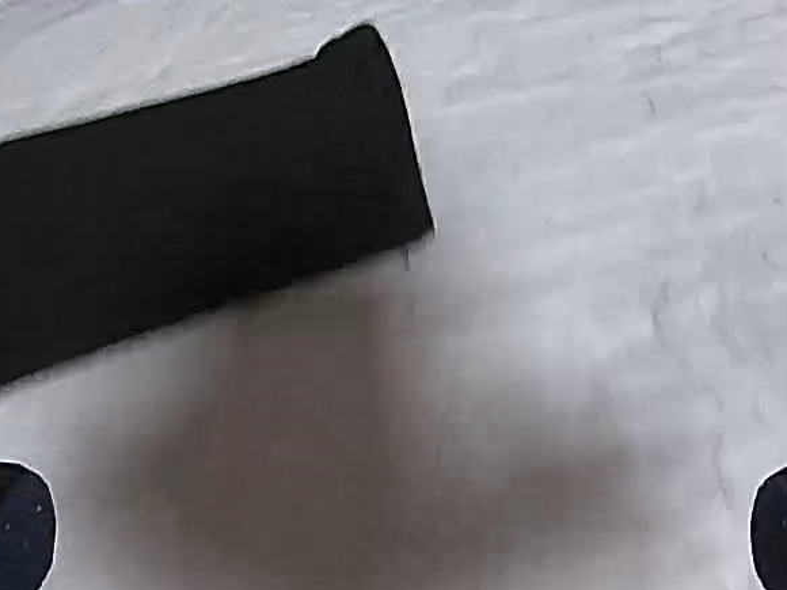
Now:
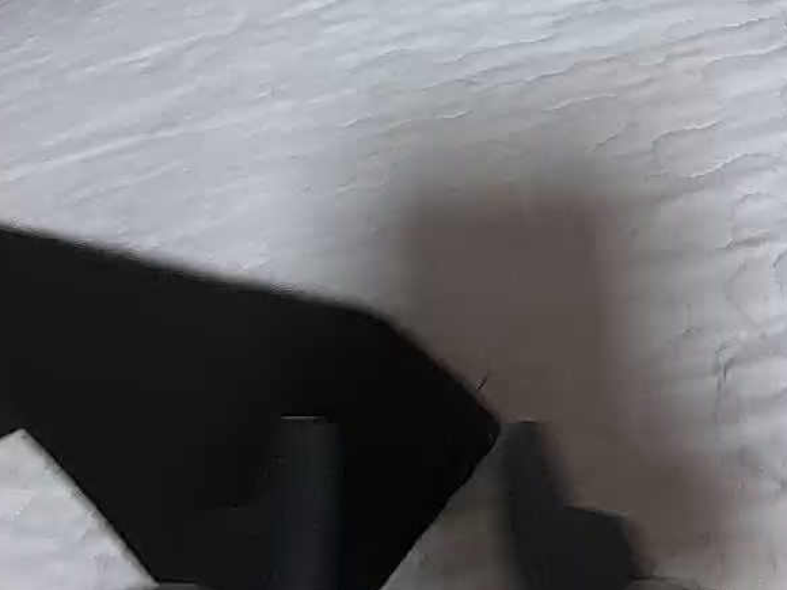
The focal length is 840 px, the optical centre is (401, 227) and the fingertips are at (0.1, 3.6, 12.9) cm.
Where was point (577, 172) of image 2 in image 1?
[462, 217]
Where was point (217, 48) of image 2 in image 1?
[139, 92]
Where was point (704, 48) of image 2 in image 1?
[576, 117]
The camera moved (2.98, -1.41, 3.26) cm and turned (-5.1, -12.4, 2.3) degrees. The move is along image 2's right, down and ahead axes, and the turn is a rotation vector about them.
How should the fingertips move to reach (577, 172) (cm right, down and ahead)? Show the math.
In image 1: (462, 217)
Lens distortion: small
Without the rotation = (462, 217) rotated by (5.1, 12.4, -2.3) degrees = (650, 133)
Parallax in x = 650 - 577 = 73 px
Pixels from centre = 650 - 401 = 249 px
Depth = (focal length * move right - pixels from centre * move ahead) / parallax = (840 * 2.98 - 249 * 3.26) / 73 = (2503.2 - 811.74) / 73 = 1691.46 / 73 = 23.2 cm
Right of the camera = (x - centre x) * depth / focal length = (577 - 401) * 23.2 / 840 = 4.9 cm
Down from the camera = (y - centre y) * depth / focal length = (172 - 227) * 23.2 / 840 = -1.5 cm
From the fingertips = (right, down, depth) - fingertips = (4.9, -1.5, 23.2) - (0.1, 3.6, 12.9) = (4.8, -5.1, 10.3) cm
Between the fingers? no
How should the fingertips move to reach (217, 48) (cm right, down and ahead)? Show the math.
In image 1: (139, 92)
Lens distortion: too large to triangulate
Estimated depth ~ 30.7 cm
Right of the camera ~ -7.0 cm
Down from the camera ~ -6.8 cm
From the fingertips = (right, down, depth) - fingertips = (-7.0, -6.8, 30.7) - (0.1, 3.6, 12.9) = (-7.1, -10.4, 17.8) cm
Between the fingers? no
